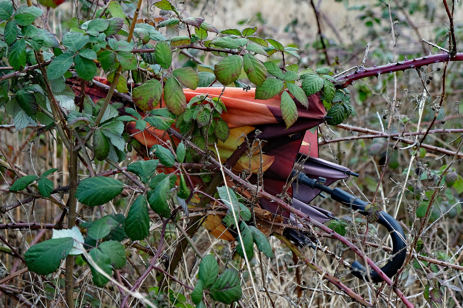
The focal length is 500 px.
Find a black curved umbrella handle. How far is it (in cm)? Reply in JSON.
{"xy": [381, 220], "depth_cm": 86.0}
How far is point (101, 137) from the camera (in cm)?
80.0
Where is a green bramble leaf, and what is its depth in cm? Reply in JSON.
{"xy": [98, 190], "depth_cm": 74.9}
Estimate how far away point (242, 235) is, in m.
0.80
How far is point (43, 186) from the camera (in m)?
0.82
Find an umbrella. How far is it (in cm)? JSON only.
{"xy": [280, 161], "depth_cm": 89.2}
